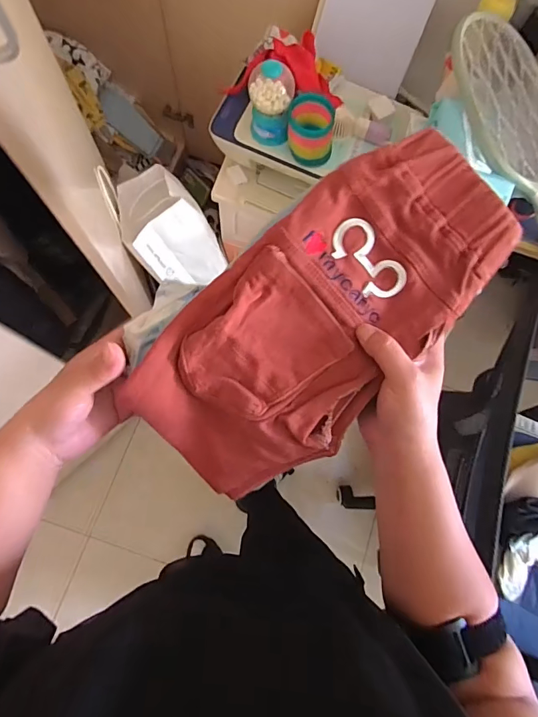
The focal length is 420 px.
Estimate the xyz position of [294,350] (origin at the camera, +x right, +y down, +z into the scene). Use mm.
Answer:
(19, -6, 304)

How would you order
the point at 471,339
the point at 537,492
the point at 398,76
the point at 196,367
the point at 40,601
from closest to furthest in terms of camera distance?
the point at 196,367 < the point at 537,492 < the point at 398,76 < the point at 40,601 < the point at 471,339

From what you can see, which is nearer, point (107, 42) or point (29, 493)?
point (29, 493)

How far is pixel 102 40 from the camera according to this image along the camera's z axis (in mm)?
1207

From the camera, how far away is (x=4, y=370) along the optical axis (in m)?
0.618

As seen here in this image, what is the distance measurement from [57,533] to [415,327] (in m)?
1.269

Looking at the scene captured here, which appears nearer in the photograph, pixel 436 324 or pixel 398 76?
pixel 436 324

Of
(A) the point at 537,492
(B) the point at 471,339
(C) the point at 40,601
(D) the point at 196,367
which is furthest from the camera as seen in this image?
(B) the point at 471,339

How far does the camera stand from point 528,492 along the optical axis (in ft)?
2.637

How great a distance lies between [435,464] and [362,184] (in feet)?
0.668

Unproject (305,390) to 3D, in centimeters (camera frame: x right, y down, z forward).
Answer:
(2.7, 2.3, 30.9)

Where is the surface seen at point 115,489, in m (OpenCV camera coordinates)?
(-0.464, 0.397, 1.289)

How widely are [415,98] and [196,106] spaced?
0.692 metres

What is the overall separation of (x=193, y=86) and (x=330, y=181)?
1.260 meters

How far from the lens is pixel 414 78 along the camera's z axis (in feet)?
3.294

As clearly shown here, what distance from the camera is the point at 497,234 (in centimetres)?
28.4

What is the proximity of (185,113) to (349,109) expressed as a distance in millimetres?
739

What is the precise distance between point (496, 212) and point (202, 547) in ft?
3.937

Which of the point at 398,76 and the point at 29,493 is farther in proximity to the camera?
the point at 398,76

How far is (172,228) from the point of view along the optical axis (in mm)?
880

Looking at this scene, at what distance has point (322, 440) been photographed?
0.314m

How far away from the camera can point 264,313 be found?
0.293 metres

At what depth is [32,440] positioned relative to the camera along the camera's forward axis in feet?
0.997
